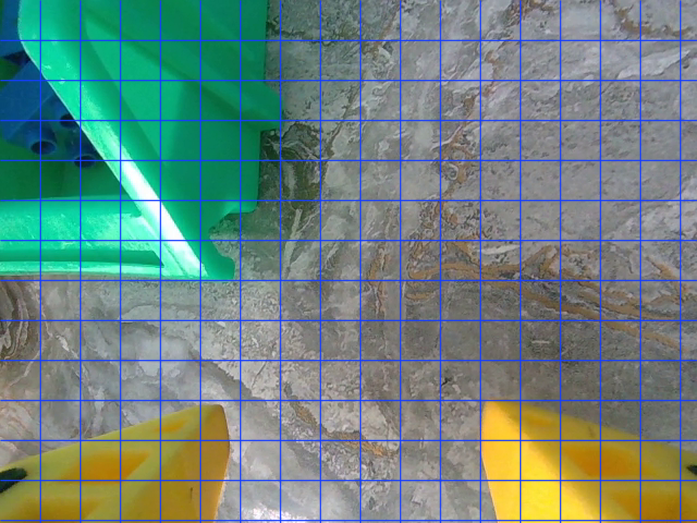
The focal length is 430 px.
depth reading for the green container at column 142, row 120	89 mm.
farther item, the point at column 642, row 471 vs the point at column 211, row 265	The point at column 211, row 265.
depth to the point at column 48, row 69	76 mm.
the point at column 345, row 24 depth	139 mm.
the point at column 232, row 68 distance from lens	120 mm.
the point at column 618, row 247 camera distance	103 mm.
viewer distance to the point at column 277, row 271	141 mm.
